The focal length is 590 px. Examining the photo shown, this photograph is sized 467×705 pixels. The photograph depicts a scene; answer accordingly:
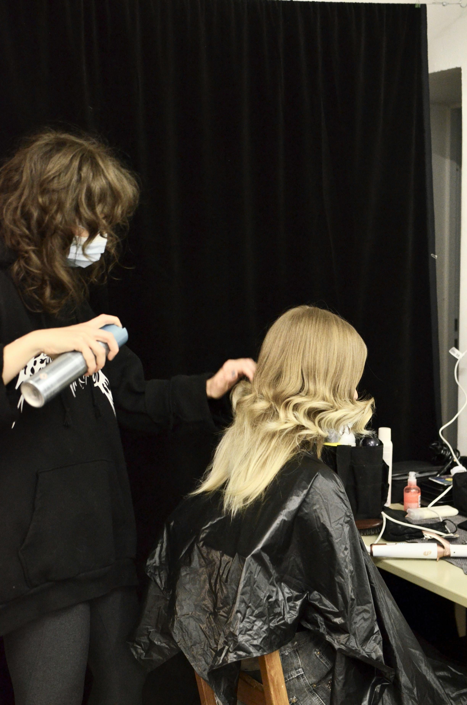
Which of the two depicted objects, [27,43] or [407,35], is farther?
[407,35]

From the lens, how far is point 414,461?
2150mm

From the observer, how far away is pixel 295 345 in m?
1.38

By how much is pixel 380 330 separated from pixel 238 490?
4.19ft

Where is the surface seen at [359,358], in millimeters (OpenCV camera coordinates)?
(301, 14, 1406)

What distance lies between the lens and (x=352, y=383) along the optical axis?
141 cm

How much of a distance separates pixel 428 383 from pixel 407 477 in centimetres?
55

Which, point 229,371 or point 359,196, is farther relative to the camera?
point 359,196

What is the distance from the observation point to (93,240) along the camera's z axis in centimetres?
120

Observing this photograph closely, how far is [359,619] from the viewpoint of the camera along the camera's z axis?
1.20 metres

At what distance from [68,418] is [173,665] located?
54.0 inches

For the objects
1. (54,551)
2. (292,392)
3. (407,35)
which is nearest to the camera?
(54,551)

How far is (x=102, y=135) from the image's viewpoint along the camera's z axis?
1995mm

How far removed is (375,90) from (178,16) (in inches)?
31.2

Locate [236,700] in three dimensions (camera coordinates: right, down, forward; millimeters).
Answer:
(7, 731, 1239)

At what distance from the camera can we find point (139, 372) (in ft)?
5.09

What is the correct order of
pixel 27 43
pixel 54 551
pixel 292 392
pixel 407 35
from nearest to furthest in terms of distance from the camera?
pixel 54 551 < pixel 292 392 < pixel 27 43 < pixel 407 35

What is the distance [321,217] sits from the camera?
2.26 m

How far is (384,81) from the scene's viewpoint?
2291 mm

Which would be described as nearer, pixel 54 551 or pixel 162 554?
pixel 54 551

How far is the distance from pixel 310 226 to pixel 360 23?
0.79 m

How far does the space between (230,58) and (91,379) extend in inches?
56.0

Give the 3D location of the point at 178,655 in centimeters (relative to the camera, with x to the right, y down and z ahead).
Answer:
(-20, 109, 211)
